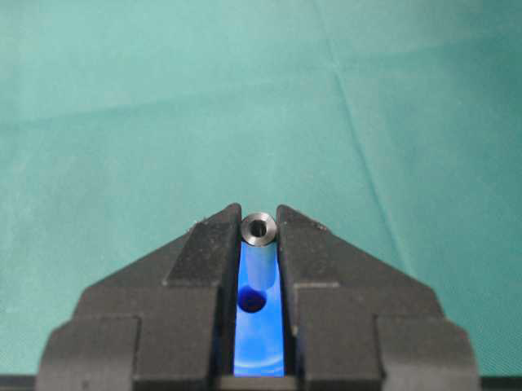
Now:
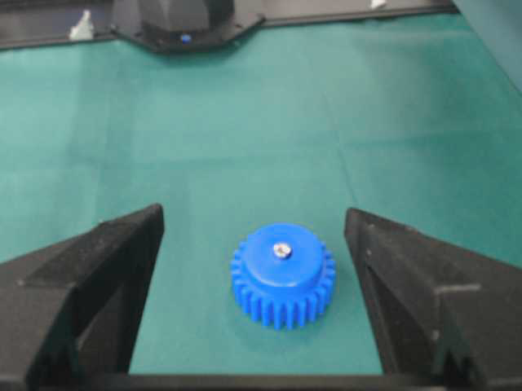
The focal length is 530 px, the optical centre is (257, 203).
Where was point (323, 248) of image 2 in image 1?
hidden
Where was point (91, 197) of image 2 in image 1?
out of view
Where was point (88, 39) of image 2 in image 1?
out of view
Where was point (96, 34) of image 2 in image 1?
out of view
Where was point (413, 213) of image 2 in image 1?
[452, 175]
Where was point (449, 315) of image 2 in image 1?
on the gripper
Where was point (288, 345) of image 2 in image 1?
out of view
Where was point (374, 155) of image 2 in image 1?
[388, 80]
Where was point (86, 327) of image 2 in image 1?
on the gripper
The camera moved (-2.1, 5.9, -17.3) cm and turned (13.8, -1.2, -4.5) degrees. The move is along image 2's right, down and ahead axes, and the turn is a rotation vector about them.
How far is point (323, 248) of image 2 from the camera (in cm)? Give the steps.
In image 1: hidden, so can't triangulate
Depth: about 41.3 cm
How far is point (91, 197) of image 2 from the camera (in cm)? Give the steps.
In image 1: out of view, so can't triangulate
Depth: about 49.8 cm
